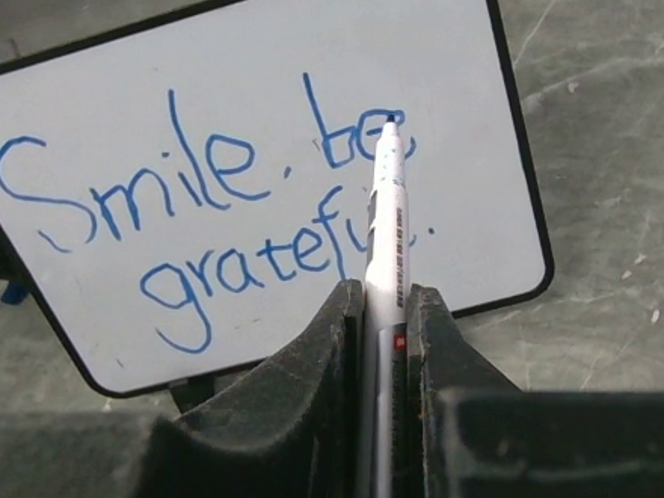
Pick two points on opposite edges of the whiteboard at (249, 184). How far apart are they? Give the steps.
Actual span ~ 29.5 cm
Endpoints: (13, 255), (518, 104)
Span in the image = sqrt((518 - 13)**2 + (255 - 104)**2) = 527 px
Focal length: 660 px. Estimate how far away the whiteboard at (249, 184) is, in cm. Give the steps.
Depth = focal length * actual span / span in the image = 660 * 29.5 / 527 = 36.9 cm
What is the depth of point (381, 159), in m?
0.179
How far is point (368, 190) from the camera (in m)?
0.357
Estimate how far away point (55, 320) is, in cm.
38.9
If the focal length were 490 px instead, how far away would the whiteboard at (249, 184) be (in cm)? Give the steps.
Depth = focal length * actual span / span in the image = 490 * 29.5 / 527 = 27.4 cm
